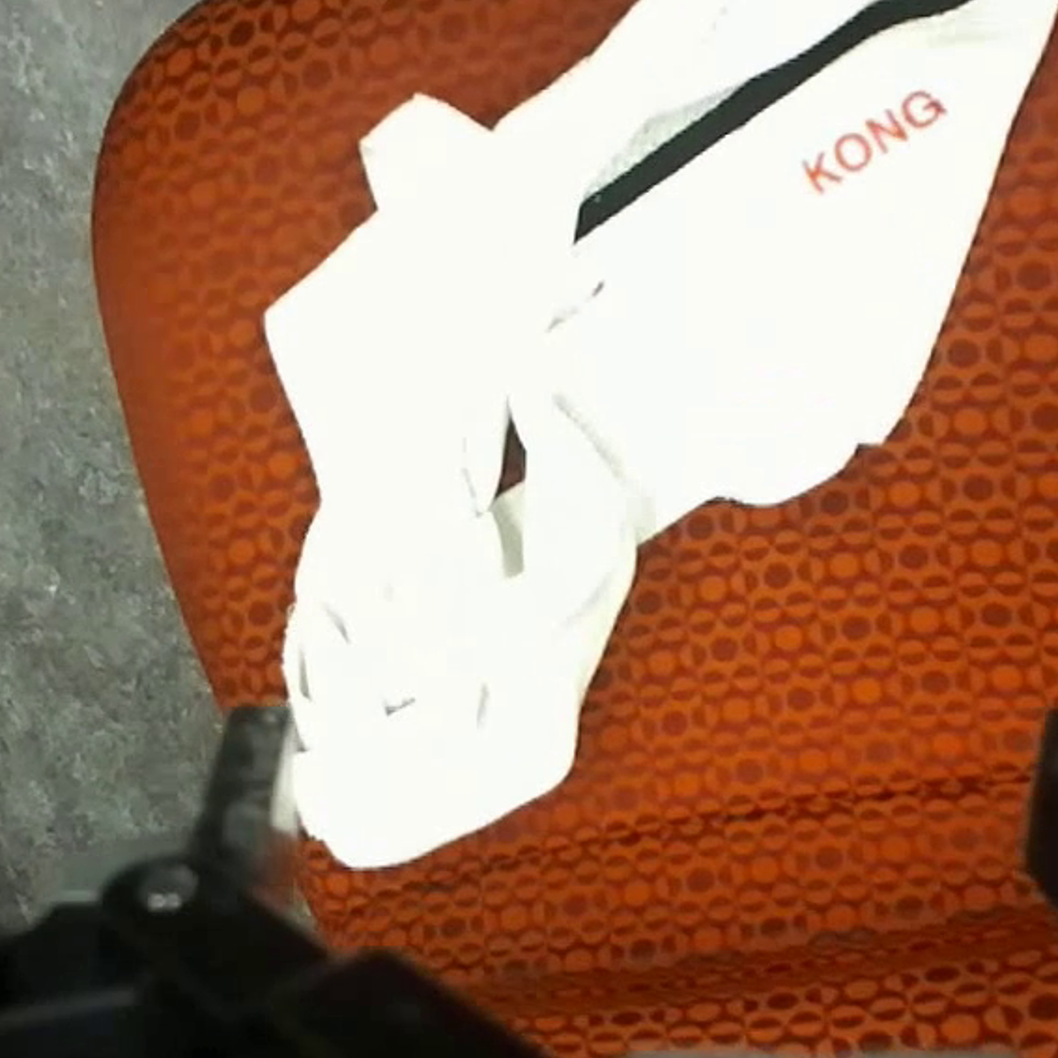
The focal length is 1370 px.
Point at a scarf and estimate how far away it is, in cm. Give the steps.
Position in the image: (724, 348)
Edge pixels: (411, 99), (816, 484)
Size in the image = sqrt((816 - 411)**2 + (484 - 99)**2) = 559 px
Physical size ~ 23.3 cm
Depth = focal length * physical size / size in the image = 1370 * 23.3 / 559 = 57.1 cm
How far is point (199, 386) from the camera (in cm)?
60.5
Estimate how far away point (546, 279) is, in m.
0.557
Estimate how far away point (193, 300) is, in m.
0.596
